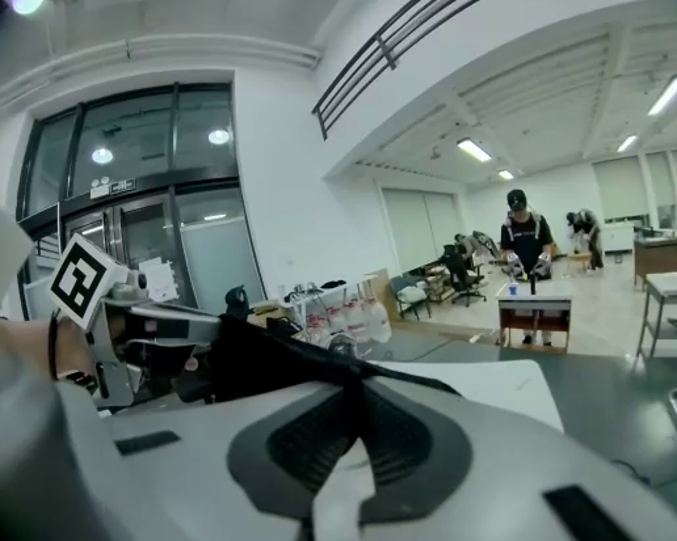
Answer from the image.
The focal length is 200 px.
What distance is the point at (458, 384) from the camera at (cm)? From where the picture was taken, the point at (458, 384) is about 33.2 centimetres away.
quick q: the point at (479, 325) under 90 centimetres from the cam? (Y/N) N
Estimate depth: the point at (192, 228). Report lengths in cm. Along the camera's viewing axis, the point at (192, 228) is 229.4 centimetres out.
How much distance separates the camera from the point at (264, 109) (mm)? The distance between the lens and the point at (264, 109) is 2456 millimetres.
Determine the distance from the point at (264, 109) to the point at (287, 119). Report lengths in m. The distance from the point at (264, 109) to the point at (287, 119) is 0.391 metres.
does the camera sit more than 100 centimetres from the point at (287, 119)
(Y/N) Y
